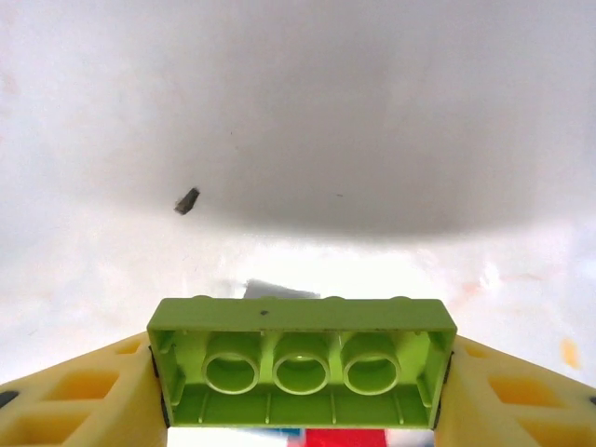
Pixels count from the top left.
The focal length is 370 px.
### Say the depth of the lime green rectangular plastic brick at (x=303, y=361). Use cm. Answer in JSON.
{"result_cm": 8.2}

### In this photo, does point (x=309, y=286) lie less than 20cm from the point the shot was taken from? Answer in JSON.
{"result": true}

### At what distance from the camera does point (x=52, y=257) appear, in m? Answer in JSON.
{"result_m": 0.138}

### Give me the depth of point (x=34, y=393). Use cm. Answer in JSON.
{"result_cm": 6.4}

